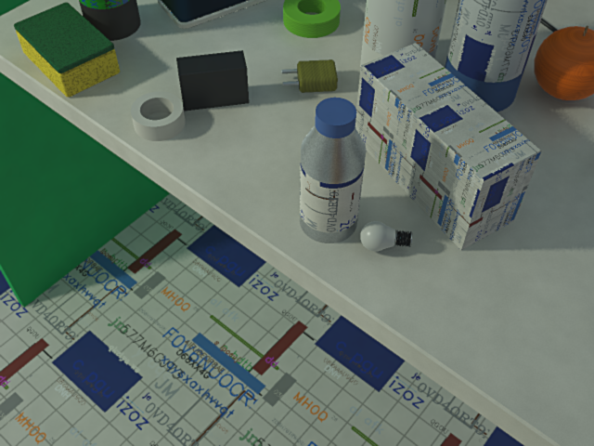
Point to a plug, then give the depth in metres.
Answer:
(314, 76), 0.698 metres

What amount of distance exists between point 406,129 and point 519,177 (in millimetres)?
99

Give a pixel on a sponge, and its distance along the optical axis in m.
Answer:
(67,48), 0.695 m

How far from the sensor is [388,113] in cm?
59.8

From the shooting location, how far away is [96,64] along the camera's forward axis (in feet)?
2.295

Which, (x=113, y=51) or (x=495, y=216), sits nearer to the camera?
(x=495, y=216)

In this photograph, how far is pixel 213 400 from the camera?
144.5 centimetres

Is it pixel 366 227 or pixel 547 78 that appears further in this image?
pixel 547 78

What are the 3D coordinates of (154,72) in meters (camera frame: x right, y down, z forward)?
(-0.149, -0.157, 0.731)

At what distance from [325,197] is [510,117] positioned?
253 millimetres

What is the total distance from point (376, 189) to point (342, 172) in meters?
0.114

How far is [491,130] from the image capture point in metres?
0.554

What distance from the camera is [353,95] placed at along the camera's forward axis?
0.711m

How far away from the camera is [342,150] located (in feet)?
1.698

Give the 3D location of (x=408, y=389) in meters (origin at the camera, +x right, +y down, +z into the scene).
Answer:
(0.234, 0.349, 1.465)

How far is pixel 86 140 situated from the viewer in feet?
4.782

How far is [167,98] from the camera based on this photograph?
676 mm

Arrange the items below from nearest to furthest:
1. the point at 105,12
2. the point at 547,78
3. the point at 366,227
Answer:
the point at 366,227, the point at 547,78, the point at 105,12

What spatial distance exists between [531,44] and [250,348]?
1.028 meters
